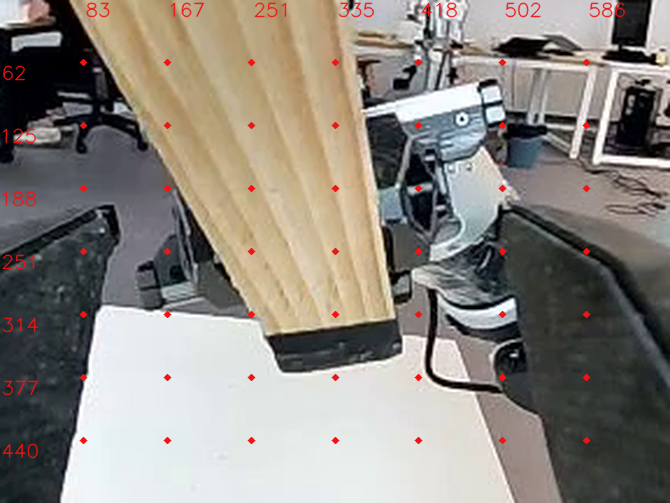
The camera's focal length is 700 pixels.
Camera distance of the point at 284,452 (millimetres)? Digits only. 507
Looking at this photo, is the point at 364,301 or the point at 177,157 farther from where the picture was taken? point at 364,301
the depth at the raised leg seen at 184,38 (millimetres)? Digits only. 83
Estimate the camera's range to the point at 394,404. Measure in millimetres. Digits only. 579
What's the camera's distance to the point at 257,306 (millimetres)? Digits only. 136
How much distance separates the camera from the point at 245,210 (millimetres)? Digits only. 111
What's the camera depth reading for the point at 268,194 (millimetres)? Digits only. 109
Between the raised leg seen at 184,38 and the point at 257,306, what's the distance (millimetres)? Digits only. 64
